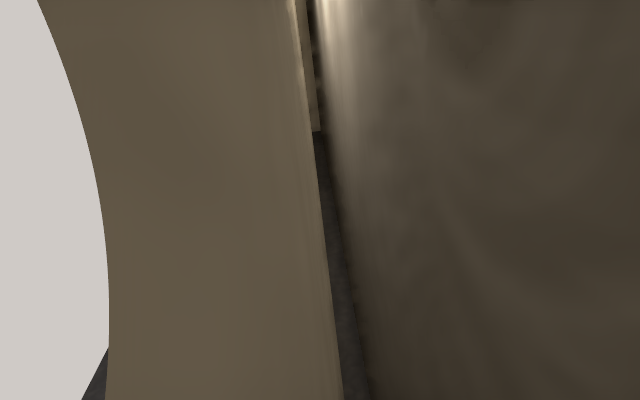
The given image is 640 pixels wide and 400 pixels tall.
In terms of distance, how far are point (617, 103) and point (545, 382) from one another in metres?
0.127

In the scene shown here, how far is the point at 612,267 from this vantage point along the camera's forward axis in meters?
0.124

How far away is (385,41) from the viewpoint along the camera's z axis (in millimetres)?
415

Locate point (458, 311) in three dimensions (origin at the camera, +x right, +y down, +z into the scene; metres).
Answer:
(0.102, 0.082, 0.285)

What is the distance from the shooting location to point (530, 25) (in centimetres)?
15.1

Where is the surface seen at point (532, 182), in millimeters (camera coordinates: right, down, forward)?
(90, -7, 164)

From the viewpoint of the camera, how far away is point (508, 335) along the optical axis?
0.677ft

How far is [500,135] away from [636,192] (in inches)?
3.21

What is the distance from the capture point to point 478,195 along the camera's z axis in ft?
0.729

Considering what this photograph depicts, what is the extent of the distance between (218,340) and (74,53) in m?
0.024

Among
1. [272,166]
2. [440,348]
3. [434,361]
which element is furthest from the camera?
[434,361]

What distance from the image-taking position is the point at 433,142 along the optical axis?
0.293 meters

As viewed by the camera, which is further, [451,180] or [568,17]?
[451,180]

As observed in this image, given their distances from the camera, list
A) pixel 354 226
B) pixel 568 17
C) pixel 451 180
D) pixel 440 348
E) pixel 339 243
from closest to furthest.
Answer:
pixel 568 17 < pixel 451 180 < pixel 440 348 < pixel 354 226 < pixel 339 243

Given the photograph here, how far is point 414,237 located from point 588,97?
28.1 cm

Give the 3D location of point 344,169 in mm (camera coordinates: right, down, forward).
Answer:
(82, -103, 1298)

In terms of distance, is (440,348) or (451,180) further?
(440,348)

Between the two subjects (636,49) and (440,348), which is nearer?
(636,49)

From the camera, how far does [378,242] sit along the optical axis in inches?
26.71

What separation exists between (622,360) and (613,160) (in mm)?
65

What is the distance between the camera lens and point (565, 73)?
135 millimetres

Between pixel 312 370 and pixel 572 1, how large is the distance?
148 mm

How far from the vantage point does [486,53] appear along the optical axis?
0.626 feet
